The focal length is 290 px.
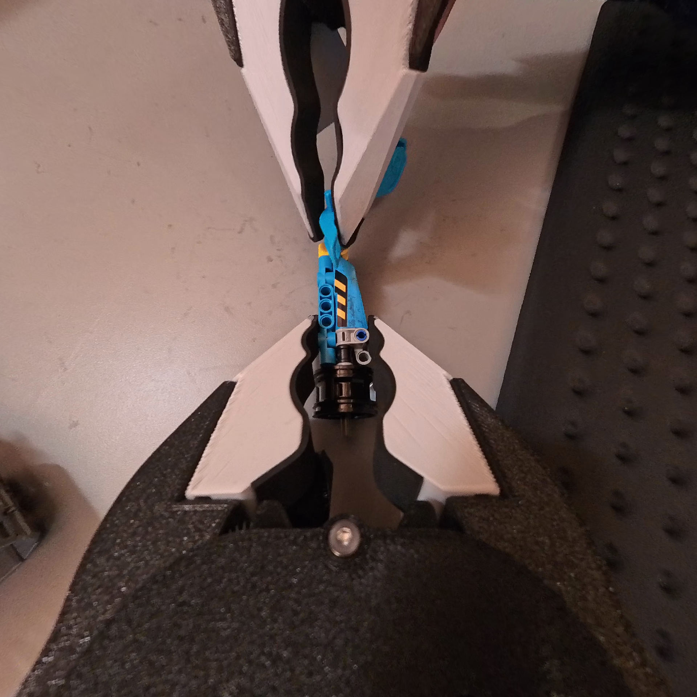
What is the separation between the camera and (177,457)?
69 mm

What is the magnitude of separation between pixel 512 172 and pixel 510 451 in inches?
8.05

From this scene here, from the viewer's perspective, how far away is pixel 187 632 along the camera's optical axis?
41 mm

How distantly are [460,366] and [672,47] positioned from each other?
29.2 centimetres

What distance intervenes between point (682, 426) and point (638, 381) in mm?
26

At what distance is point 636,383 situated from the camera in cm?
14.0

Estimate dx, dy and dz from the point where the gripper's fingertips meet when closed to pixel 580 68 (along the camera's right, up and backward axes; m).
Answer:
(0.182, 0.206, -0.077)

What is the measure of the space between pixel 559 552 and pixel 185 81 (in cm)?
31.2

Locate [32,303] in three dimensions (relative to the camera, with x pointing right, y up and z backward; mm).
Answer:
(-169, 24, -156)

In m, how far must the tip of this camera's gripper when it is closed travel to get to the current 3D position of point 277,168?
0.118

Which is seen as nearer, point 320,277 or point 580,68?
point 320,277

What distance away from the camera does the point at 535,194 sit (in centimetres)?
19.4

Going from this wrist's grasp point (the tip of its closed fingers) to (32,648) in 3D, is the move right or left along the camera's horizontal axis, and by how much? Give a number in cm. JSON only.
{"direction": "left", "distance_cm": 12.6}

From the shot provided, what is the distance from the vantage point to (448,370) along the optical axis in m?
0.158

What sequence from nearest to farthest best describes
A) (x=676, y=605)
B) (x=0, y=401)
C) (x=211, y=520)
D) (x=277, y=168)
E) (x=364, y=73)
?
(x=211, y=520) < (x=364, y=73) < (x=676, y=605) < (x=0, y=401) < (x=277, y=168)

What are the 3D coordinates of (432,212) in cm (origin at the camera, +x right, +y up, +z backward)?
(5.3, 8.6, -18.6)

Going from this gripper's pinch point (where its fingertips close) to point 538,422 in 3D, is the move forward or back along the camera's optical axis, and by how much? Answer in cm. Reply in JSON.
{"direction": "back", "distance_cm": 1.9}

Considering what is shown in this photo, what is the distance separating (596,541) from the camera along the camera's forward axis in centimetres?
12.0

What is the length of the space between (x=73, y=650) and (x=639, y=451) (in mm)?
192

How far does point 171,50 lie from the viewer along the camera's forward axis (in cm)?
21.4

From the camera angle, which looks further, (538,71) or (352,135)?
(538,71)

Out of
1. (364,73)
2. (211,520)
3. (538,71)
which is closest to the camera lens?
(211,520)

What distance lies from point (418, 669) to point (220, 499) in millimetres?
44

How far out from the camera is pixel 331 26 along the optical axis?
10.9cm

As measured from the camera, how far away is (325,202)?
0.434ft

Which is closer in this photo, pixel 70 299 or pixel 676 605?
pixel 676 605

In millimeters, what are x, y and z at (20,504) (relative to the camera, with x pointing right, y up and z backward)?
(-146, -70, -130)
